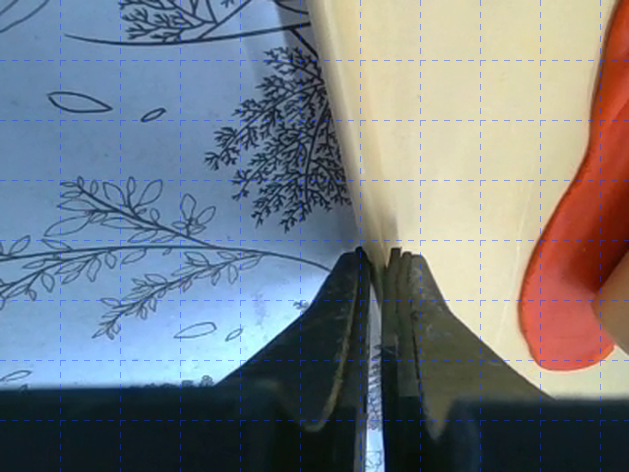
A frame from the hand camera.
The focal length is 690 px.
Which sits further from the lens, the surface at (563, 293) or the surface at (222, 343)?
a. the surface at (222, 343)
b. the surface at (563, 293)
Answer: b. the surface at (563, 293)
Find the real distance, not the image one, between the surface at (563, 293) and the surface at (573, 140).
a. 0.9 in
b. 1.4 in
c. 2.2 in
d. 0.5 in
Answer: c. 2.2 in
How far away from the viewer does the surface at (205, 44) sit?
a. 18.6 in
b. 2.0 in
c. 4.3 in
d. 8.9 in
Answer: c. 4.3 in
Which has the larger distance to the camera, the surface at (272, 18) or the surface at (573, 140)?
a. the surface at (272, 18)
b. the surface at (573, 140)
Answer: b. the surface at (573, 140)
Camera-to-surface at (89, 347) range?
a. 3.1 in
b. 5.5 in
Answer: b. 5.5 in
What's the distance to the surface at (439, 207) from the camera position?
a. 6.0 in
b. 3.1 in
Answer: a. 6.0 in
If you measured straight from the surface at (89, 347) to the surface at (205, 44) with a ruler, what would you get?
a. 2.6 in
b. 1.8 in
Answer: a. 2.6 in
